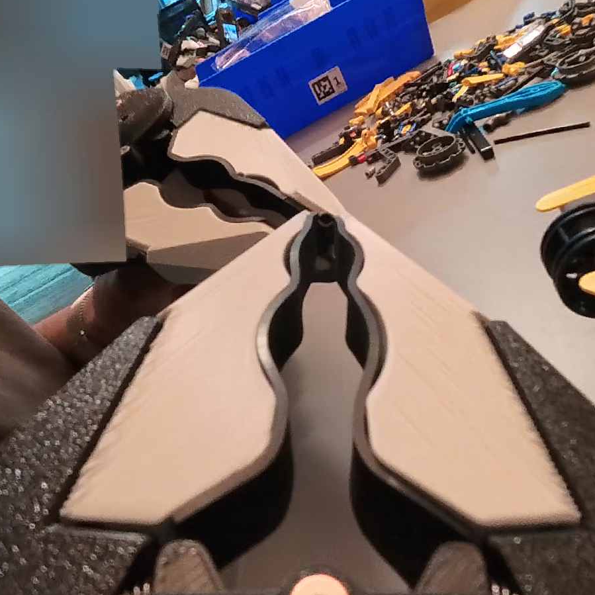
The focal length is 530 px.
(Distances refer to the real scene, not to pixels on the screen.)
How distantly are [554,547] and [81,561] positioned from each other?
53mm

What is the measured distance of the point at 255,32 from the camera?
753 mm

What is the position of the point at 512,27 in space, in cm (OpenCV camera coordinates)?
(24.5, -30.9, 57.4)

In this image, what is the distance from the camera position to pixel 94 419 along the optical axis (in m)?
0.079

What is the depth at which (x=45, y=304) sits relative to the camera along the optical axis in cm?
223.5

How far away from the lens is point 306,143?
594 millimetres

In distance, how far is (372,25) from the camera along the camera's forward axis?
587 millimetres

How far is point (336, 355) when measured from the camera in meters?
0.281

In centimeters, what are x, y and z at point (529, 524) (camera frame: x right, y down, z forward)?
(2.8, 2.7, 6.4)

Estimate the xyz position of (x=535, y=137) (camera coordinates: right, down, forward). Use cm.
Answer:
(16.8, -11.4, 35.7)

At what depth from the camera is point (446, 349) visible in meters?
0.088

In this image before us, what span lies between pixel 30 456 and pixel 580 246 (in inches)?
5.51

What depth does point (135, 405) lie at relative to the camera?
81 millimetres

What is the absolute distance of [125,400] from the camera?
0.082 metres
